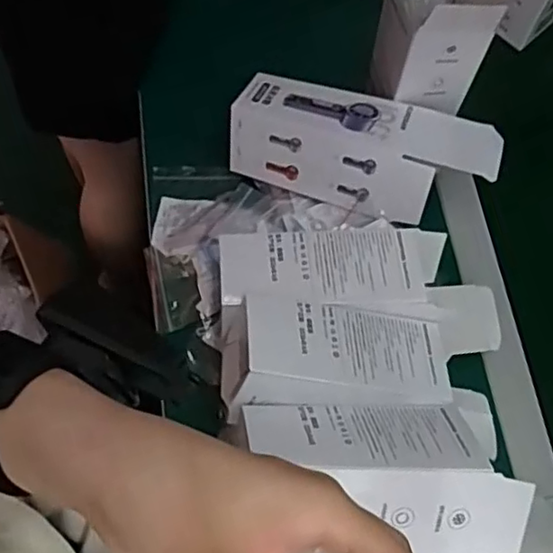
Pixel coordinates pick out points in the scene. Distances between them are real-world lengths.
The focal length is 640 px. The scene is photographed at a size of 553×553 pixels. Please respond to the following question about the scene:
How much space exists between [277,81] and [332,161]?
0.101 meters

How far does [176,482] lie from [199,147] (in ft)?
2.739

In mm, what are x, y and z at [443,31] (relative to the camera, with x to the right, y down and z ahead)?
(138, -200, 535)

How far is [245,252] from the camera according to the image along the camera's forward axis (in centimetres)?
51.6

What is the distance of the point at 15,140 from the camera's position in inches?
82.44

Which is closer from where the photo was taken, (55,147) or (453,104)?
(453,104)

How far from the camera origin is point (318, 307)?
0.482 metres

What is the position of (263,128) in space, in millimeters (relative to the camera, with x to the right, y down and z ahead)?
(-11, -135, 598)

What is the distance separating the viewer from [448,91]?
597mm

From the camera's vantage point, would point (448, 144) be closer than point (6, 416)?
No

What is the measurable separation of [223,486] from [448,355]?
0.380 m

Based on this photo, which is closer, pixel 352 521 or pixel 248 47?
pixel 352 521

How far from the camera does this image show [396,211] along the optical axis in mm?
590

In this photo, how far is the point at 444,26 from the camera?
0.530 meters

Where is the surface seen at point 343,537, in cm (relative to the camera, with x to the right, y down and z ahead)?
(2.1, 8.2, 19.3)

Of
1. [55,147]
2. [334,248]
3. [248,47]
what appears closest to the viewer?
[334,248]

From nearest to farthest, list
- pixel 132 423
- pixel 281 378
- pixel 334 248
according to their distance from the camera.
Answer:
pixel 132 423 → pixel 281 378 → pixel 334 248

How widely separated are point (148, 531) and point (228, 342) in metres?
0.314

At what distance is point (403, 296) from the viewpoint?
502 millimetres

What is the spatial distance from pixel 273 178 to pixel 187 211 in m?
0.091

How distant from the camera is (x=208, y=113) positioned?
943 mm

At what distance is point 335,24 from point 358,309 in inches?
21.54

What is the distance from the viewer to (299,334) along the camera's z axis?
1.506ft
